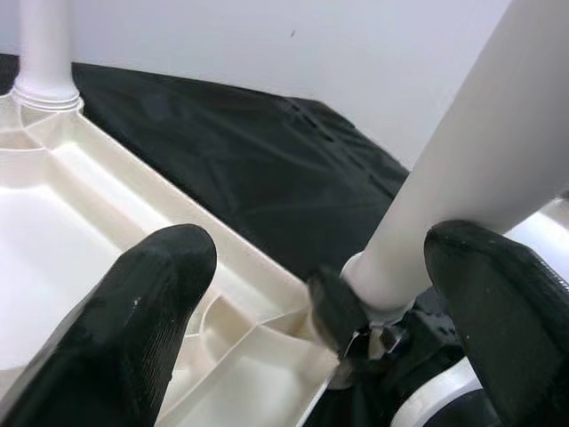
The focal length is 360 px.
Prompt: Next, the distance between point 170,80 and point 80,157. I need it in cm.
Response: Approx. 29 centimetres.

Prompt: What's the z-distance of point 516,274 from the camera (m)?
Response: Approx. 0.07 metres.

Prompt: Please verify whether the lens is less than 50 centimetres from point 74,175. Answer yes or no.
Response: Yes.

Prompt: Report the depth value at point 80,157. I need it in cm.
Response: Approx. 31 centimetres.

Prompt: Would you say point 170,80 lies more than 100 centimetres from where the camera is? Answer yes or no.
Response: No.

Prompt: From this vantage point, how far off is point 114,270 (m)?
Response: Approx. 0.07 metres.

